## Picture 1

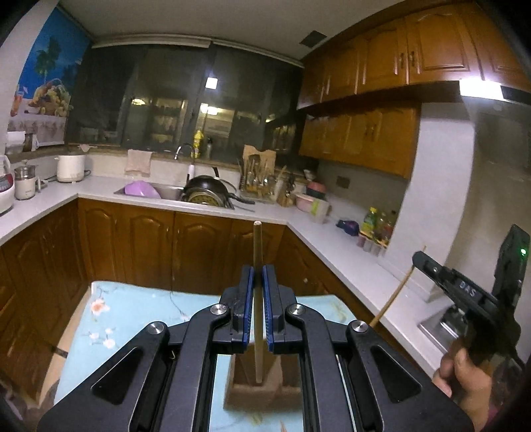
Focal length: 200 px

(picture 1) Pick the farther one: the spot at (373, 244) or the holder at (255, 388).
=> the spot at (373, 244)
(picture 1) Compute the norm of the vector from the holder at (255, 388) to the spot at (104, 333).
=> 35.3 centimeters
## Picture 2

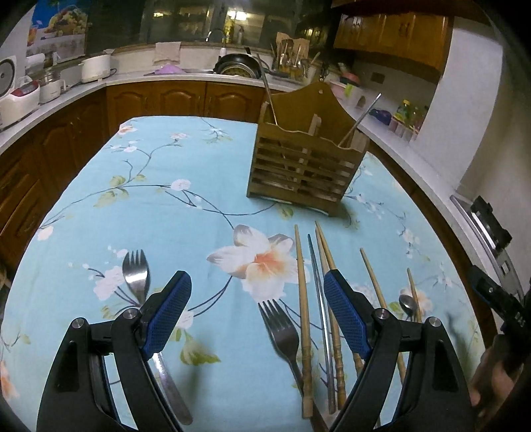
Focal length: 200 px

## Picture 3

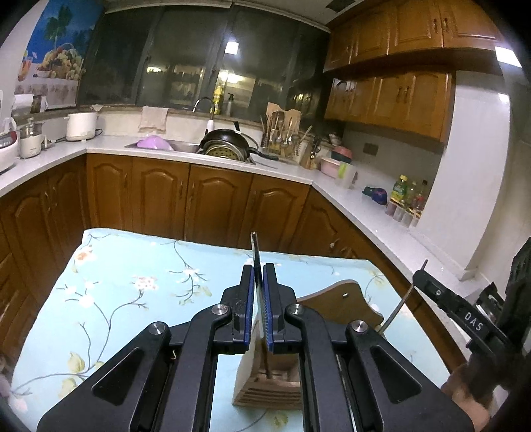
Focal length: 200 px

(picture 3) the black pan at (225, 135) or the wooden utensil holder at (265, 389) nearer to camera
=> the wooden utensil holder
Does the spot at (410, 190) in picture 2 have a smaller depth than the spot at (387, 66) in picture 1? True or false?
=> true
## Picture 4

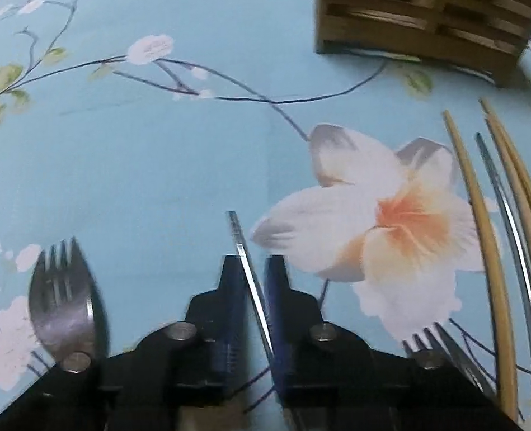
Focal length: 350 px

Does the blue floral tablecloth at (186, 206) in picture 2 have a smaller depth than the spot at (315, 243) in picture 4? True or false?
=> false
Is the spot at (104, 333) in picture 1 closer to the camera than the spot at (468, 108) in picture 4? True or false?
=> false
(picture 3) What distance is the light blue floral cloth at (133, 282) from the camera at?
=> 30.3 centimeters
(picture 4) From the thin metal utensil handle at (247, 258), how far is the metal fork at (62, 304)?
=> 7.6 centimeters
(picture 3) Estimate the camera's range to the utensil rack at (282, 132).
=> 136.8 centimeters
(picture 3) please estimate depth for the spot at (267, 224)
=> 127.8 centimeters
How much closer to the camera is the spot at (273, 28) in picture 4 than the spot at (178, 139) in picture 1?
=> 142.9 centimeters
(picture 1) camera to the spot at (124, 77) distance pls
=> 129.0 centimeters
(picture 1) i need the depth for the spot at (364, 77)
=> 85.3 centimeters
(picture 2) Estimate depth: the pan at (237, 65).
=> 100.9 centimeters
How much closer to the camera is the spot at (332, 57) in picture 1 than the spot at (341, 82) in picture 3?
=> 17.9 centimeters
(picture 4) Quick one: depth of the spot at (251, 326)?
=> 12.0 centimeters
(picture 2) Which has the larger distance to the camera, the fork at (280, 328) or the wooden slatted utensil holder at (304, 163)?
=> the wooden slatted utensil holder
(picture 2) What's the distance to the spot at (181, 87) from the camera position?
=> 98.5 centimeters
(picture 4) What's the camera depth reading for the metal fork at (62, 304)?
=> 11.6 centimeters
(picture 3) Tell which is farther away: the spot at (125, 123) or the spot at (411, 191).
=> the spot at (125, 123)
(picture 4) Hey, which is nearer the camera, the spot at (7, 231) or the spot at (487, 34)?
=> the spot at (7, 231)
